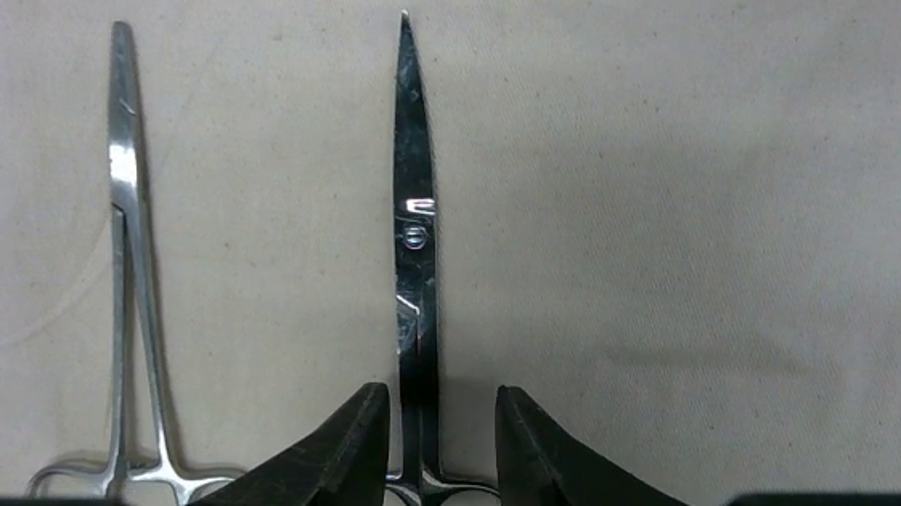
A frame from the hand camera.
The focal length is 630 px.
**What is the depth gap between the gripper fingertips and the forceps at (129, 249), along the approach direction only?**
Only counting the approach direction, the forceps at (129, 249) is forward of the fingertip plane by 3.2 centimeters.

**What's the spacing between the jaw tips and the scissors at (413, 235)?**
From the end effector fingertips to the scissors at (413, 235) it is 3.7 centimeters.

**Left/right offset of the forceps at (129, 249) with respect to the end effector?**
The horizontal offset in the image from the tool tip to the forceps at (129, 249) is 7.6 centimeters left.

